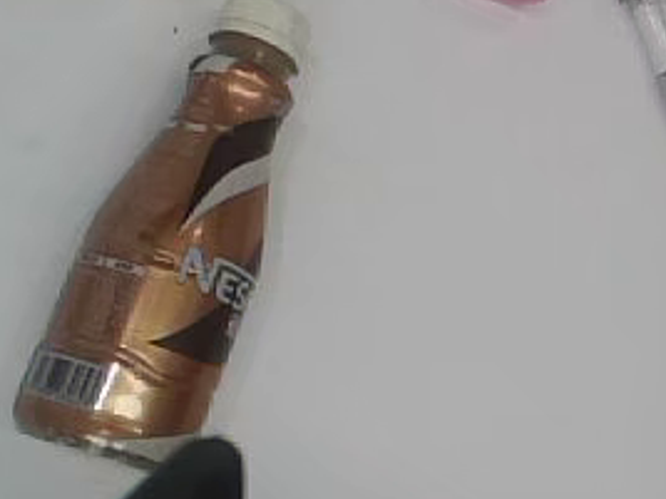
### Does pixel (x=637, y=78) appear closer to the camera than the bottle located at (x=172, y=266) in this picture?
No

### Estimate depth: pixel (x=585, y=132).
The camera is 48.8 cm from pixel (x=585, y=132).

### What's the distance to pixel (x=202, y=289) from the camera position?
Depth: 40.2 cm.

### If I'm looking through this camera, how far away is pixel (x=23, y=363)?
I'd say 44.6 cm.

